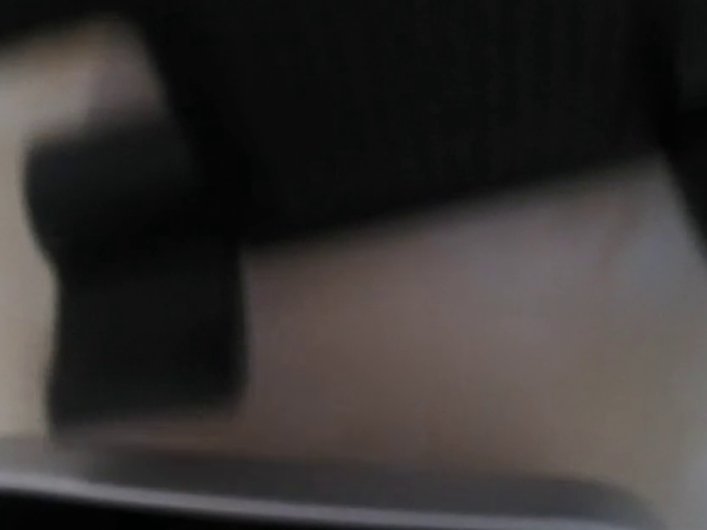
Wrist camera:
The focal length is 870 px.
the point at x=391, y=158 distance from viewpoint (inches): 2.7
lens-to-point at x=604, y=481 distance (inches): 3.5
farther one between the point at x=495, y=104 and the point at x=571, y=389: point at x=571, y=389
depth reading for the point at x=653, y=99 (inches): 2.7
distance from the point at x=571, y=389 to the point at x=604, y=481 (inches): 0.5
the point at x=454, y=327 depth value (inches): 3.3
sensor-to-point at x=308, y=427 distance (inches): 3.4
